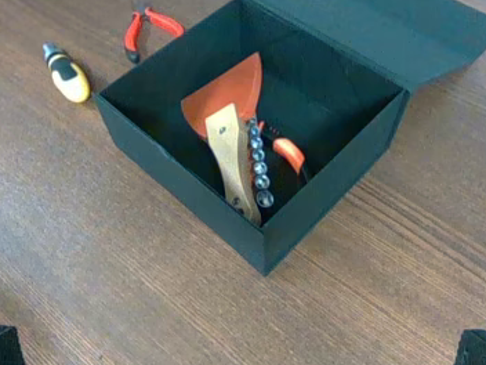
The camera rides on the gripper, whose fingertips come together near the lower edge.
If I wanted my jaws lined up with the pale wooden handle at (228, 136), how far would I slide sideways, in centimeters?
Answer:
1.1 centimeters to the left
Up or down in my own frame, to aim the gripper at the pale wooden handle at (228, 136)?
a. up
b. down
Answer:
b. down
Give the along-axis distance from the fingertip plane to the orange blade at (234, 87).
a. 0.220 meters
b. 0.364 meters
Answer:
b. 0.364 meters
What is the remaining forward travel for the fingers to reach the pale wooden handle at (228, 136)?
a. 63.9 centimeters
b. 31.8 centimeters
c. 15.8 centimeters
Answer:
b. 31.8 centimeters
